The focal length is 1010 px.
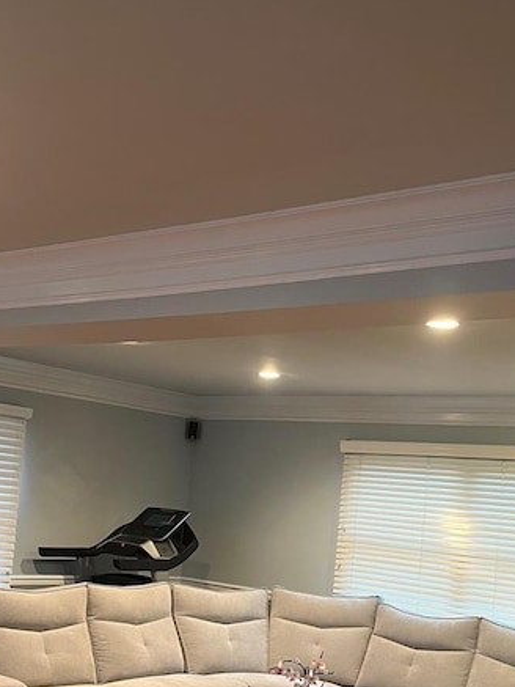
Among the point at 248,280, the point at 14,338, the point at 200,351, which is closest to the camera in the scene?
the point at 248,280

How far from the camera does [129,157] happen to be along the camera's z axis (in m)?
2.87

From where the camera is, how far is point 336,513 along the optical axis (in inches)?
308

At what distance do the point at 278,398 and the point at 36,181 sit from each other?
5194 millimetres

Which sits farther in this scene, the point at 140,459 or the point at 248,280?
the point at 140,459

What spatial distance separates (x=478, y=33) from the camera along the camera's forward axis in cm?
204

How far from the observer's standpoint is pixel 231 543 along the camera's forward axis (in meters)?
8.39

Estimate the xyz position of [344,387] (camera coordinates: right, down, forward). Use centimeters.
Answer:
(62, 32, 730)

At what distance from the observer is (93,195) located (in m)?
3.23

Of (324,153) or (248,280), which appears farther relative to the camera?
(248,280)

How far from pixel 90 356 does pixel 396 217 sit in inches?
155

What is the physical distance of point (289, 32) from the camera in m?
2.09

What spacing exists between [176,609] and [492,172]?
4840 millimetres

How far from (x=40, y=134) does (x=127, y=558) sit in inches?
201

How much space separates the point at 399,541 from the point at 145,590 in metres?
2.00

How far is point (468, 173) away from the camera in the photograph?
278 centimetres

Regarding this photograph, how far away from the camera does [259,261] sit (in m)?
3.35

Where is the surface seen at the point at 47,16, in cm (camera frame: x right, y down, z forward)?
(-42, -65, 209)

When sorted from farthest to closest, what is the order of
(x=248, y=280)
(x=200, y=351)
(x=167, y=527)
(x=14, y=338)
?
(x=167, y=527) → (x=200, y=351) → (x=14, y=338) → (x=248, y=280)

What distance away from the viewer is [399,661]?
21.7 ft

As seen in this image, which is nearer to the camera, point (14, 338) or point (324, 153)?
point (324, 153)

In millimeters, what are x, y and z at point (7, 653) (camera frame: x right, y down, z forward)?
(-1434, 1768, 5588)

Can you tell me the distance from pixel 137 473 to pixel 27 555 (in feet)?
4.08
